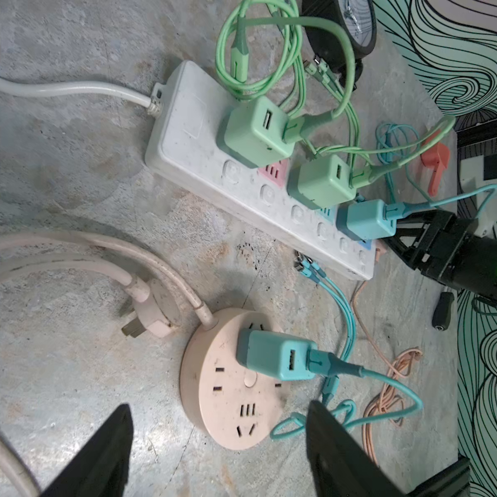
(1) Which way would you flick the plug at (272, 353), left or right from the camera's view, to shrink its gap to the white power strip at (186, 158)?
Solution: left
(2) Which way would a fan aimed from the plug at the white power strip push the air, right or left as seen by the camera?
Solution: left
